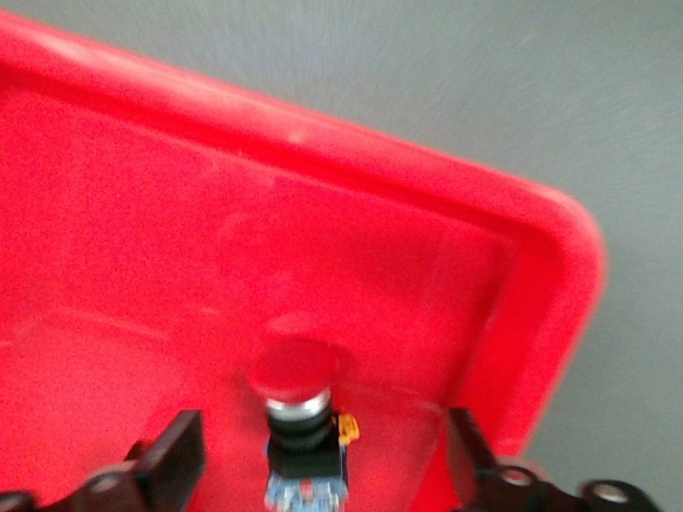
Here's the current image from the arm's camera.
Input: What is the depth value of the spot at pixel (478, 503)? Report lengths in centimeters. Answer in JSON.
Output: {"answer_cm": 9.5}
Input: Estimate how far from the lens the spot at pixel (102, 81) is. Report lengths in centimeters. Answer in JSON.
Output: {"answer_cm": 15.5}
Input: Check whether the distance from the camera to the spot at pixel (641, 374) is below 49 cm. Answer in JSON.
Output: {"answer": true}
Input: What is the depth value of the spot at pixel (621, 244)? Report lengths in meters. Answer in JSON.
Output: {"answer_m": 0.196}
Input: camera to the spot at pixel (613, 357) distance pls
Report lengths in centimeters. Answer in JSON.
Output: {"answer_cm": 21.3}
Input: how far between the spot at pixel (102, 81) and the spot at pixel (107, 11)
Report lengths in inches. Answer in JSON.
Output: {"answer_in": 1.2}
